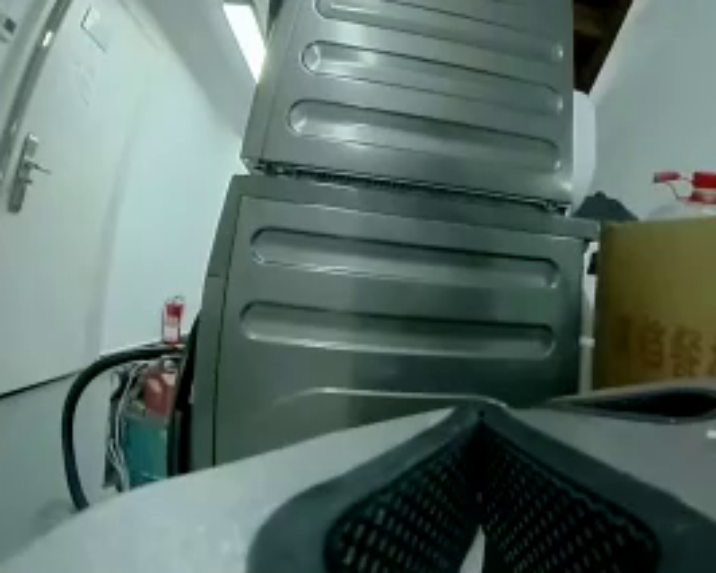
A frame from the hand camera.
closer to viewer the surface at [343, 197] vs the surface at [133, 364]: the surface at [343, 197]
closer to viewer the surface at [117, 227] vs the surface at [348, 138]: the surface at [348, 138]
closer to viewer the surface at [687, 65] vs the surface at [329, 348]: the surface at [329, 348]
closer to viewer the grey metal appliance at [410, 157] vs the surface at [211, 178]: the grey metal appliance at [410, 157]
